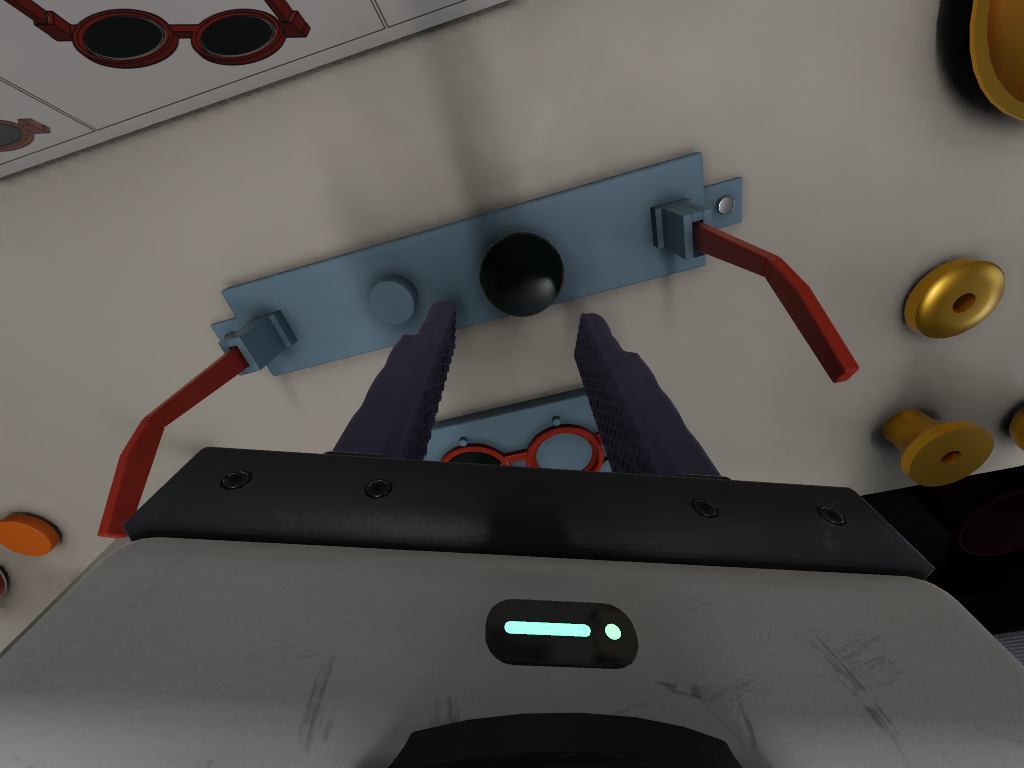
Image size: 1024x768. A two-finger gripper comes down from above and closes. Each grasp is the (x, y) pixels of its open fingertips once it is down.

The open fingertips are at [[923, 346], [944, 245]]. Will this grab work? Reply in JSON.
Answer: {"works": true}

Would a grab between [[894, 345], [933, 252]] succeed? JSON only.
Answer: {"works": false, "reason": "slips"}

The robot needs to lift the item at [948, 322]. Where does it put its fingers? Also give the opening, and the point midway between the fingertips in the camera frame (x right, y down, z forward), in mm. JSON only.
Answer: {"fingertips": [[904, 346], [991, 239]], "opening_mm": 70, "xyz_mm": [267, -54, 254]}

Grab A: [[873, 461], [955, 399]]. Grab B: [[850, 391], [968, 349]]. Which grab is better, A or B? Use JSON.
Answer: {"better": "A", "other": "misses"}

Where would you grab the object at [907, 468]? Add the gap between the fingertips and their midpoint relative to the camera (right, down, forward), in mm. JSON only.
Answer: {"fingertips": [[869, 465], [960, 395]], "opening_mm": 71, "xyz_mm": [289, 34, 297]}

